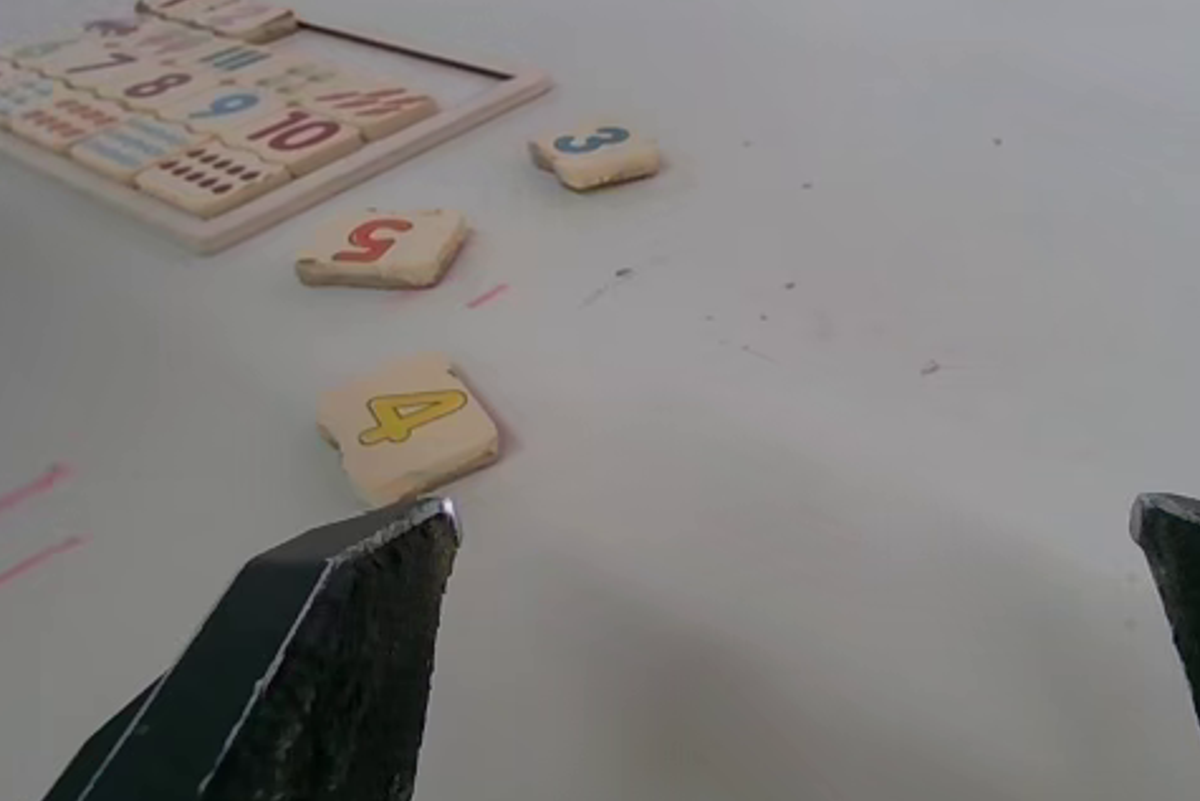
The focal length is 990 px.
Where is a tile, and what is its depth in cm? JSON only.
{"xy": [410, 428], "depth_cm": 17.8}
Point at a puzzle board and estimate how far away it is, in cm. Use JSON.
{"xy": [314, 104], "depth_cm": 29.7}
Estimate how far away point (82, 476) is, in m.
0.179
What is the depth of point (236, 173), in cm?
26.4
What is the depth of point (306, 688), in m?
0.067
